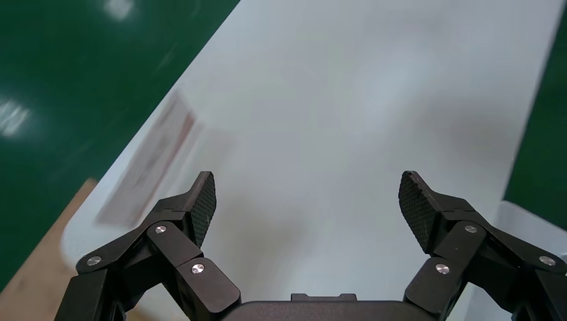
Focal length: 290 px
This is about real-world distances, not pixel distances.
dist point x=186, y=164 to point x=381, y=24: 17.7 inches
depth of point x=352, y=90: 20.5 inches
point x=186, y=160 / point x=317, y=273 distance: 10.5 inches
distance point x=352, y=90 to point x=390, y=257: 11.5 inches
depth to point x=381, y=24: 22.1 inches
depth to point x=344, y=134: 19.7 inches
